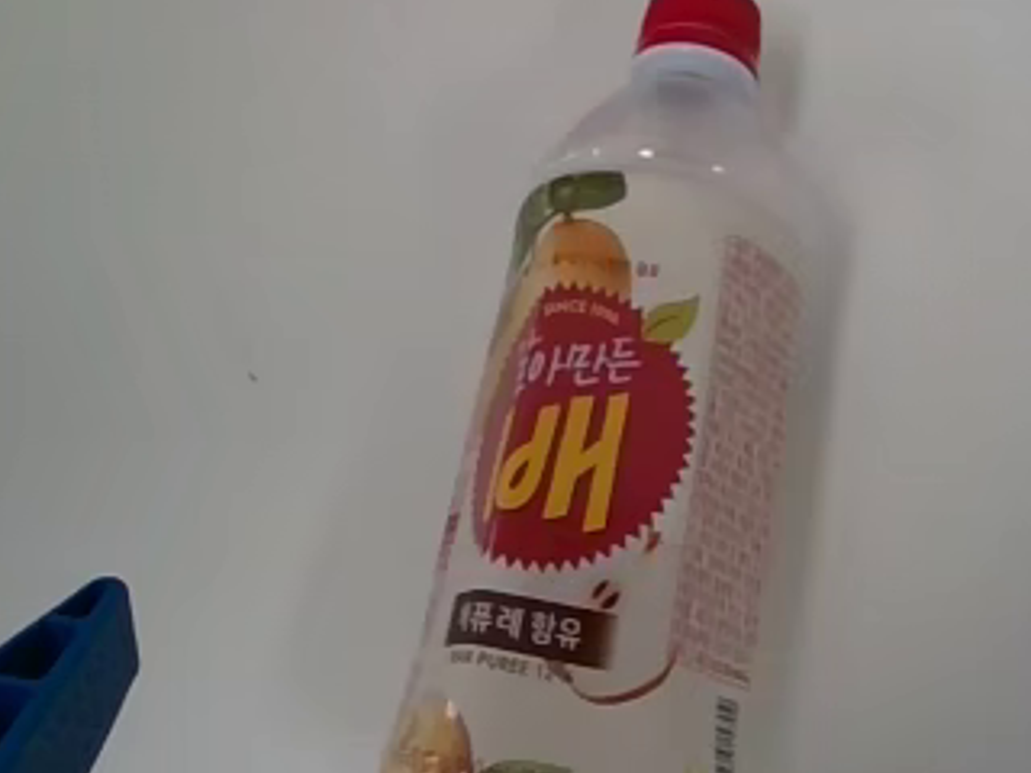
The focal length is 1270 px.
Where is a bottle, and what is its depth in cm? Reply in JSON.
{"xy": [581, 674], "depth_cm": 22.5}
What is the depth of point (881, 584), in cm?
28.9
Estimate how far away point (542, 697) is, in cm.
22.3
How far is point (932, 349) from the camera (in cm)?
31.4
